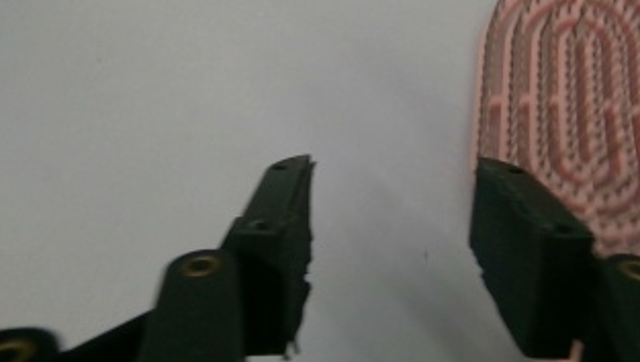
Q1. What's the distance to the point at (516, 283) from the camera position, in cm? Digits only.
A1. 7.8

Q2. What's the distance to the point at (446, 289) from the camera position, in cm? Digits only.
A2. 14.3

Q3. What's the distance to the point at (497, 232) from the camera position, in cm? Digits only.
A3. 8.6

Q4. What's the distance to the point at (504, 17) from the camera position, in cm? Digits only.
A4. 17.0

Q5. What's the distance to the point at (64, 336) from the camera position, in cm? Digits only.
A5. 16.0

Q6. What's the distance to the point at (473, 183) from the camera position, in cm? Digits only.
A6. 15.5

